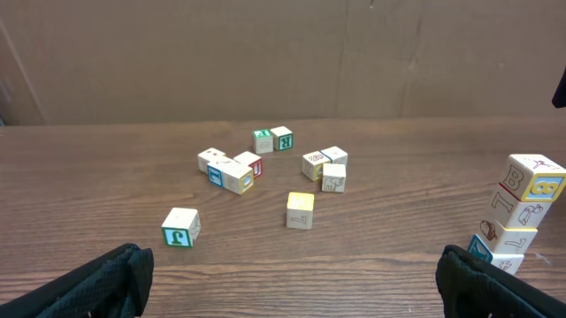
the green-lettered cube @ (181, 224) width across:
4.1 centimetres.
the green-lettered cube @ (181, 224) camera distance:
30.1 centimetres.
